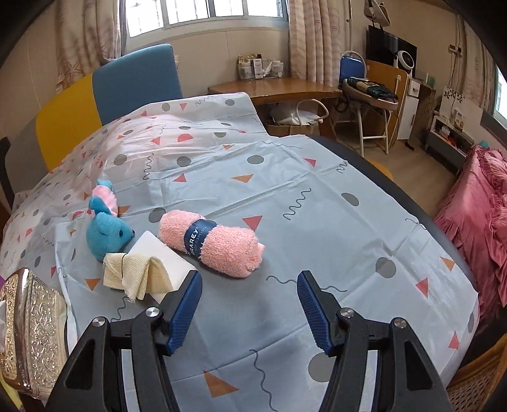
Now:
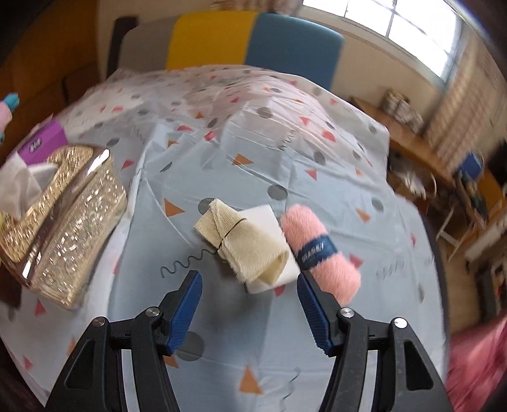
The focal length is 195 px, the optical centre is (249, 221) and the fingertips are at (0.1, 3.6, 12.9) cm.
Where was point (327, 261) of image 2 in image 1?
[206, 241]
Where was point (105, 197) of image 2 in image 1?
[44, 302]
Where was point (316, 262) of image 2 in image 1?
[199, 248]
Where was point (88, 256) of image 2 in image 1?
[58, 353]
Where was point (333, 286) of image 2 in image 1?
[223, 257]
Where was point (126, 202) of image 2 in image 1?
[63, 300]
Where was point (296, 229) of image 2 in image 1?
[171, 234]
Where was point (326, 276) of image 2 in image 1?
[212, 253]
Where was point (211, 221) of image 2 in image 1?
[109, 272]
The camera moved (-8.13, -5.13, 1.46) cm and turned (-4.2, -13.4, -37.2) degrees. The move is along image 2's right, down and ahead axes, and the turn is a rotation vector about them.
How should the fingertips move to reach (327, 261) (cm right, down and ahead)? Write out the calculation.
Same point in image 1: (206, 241)
Lens distortion: too large to triangulate
Estimated depth: about 19.0 cm
Right of the camera: about 8.2 cm
Down from the camera: about 4.2 cm
From the fingertips = (right, down, depth) - fingertips = (8.2, 4.2, 19.0) - (0.1, 3.6, 12.9) = (8.1, 0.6, 6.1) cm
Is that point where the fingertips would close? no
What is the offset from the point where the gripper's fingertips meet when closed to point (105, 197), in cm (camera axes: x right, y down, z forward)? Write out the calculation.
Same point in image 1: (44, 302)
Lens distortion: too large to triangulate
Estimated depth: about 17.5 cm
Right of the camera: about -16.1 cm
Down from the camera: about -2.7 cm
From the fingertips = (right, down, depth) - fingertips = (-16.1, -2.7, 17.5) - (0.1, 3.6, 12.9) = (-16.2, -6.3, 4.6) cm
Is that point where the fingertips would close? no
